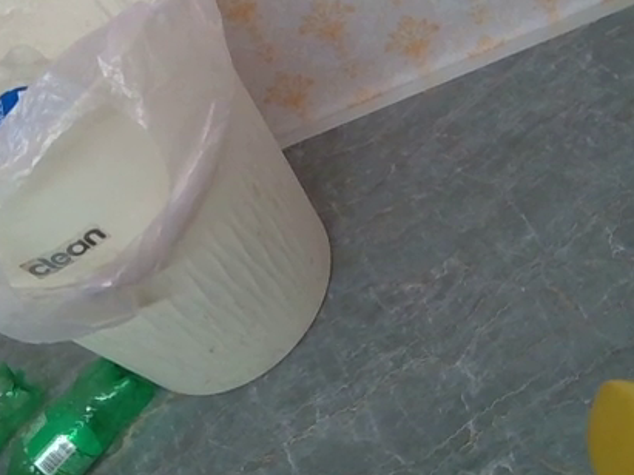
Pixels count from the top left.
Between pixel [16, 392] and pixel [25, 324], the lens is nearest to pixel [25, 324].
Judging by eye, pixel [178, 312] is forty-one centimetres from the camera.
The actual distance between pixel [188, 278] and pixel [306, 287] is close to thirteen centimetres.
From the lens, pixel [188, 278] is about thirty-nine centimetres away.
The distance between the camera and pixel [585, 65] comes out to fifty-six centimetres.
